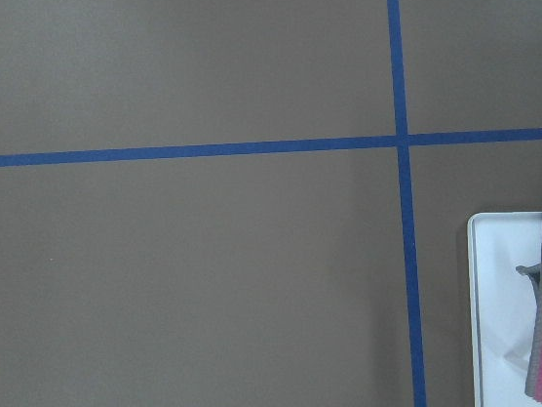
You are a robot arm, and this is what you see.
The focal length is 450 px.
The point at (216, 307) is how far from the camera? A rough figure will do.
Somewhere near 38 cm.

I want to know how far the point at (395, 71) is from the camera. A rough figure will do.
Roughly 39 cm.

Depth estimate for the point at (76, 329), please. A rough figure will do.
Close to 39 cm.

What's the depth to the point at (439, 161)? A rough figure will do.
Its depth is about 38 cm.

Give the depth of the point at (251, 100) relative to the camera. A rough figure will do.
Roughly 40 cm.

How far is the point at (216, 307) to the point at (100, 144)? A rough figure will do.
They're about 17 cm apart.

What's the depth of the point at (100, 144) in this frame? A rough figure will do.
Looks like 40 cm.

